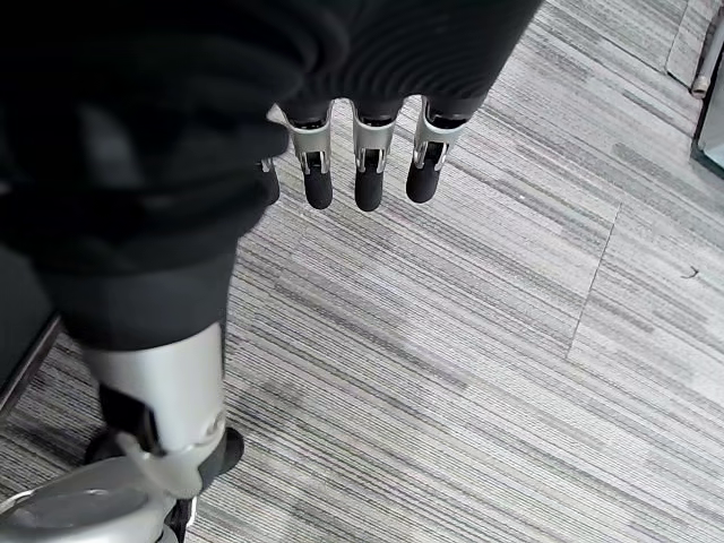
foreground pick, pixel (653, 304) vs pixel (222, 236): pixel (222, 236)
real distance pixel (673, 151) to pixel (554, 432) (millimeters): 551
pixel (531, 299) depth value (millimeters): 554
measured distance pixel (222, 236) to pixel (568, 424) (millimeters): 623
